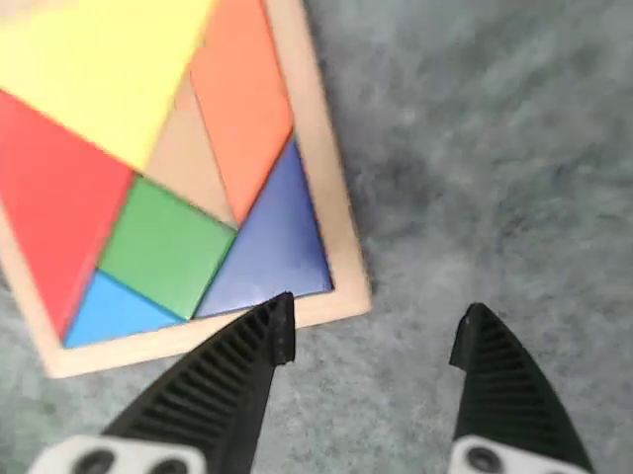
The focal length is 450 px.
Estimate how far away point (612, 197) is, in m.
0.133
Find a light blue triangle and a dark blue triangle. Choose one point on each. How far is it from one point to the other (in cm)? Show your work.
Light blue triangle: pixel (110, 311), depth ~ 16.1 cm
Dark blue triangle: pixel (272, 247), depth ~ 14.8 cm
Gap in the image plane ~ 6.3 cm
Depth gap = 16.1 - 14.8 = 1.3 cm
Total distance = sqrt(gap in the image plane**2 + depth gap**2) = sqrt(6.3**2 + 1.3**2) = 6.4 cm
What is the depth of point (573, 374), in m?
0.146
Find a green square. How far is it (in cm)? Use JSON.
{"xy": [162, 247], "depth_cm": 15.2}
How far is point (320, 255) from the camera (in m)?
0.147
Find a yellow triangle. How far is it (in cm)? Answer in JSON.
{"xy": [95, 70], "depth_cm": 13.9}
